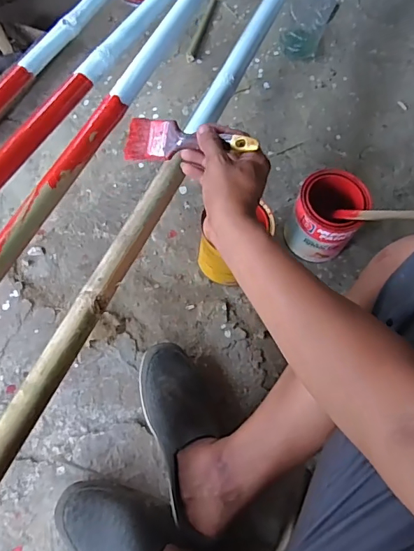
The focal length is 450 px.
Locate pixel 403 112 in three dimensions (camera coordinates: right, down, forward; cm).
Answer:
(39.7, -33.1, 90.3)

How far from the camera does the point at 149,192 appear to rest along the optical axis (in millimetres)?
597

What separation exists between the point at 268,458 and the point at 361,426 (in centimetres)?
19.6

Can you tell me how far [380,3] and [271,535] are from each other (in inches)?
43.27

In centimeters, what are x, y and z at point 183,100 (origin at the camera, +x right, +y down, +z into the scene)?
(-4.8, -35.2, 88.7)

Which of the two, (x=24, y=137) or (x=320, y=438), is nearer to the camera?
(x=320, y=438)

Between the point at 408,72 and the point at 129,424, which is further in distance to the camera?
the point at 408,72

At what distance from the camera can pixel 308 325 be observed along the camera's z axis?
401mm

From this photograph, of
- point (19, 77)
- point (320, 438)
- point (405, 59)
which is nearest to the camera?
point (320, 438)

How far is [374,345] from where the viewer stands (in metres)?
0.371

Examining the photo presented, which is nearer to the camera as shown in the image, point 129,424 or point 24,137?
point 24,137

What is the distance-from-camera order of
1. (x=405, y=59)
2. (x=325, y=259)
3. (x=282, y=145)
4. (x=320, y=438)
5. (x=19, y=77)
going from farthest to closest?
(x=405, y=59)
(x=282, y=145)
(x=325, y=259)
(x=19, y=77)
(x=320, y=438)

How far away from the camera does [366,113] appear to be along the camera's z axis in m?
0.903

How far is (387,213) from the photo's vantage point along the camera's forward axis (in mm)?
636

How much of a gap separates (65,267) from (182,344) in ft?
0.777

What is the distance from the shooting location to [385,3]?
3.328 ft

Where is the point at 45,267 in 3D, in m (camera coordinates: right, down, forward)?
(-0.273, -0.015, 0.757)

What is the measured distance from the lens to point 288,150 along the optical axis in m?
0.860

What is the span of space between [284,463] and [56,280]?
457mm

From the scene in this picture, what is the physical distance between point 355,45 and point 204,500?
3.085 ft

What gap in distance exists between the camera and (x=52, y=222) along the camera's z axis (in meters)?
0.771

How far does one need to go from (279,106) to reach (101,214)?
423 mm

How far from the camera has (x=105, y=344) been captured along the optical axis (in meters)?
0.719
